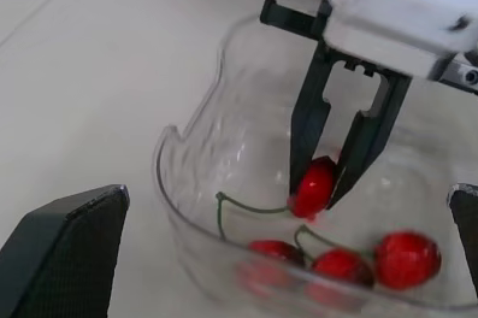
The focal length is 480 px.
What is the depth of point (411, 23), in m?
0.14
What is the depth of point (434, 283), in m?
0.24
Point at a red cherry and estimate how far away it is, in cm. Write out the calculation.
Pixel: (407, 258)
Edge pixels: (376, 262), (441, 258)
Size in the image = √((441 − 376)² + (262 − 258)²) = 65 px
Physical size ≈ 3.0 cm
Distance = focal length × physical size ÷ size in the image = 480 × 3.0 ÷ 65 = 22.2 cm
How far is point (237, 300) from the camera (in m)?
0.23
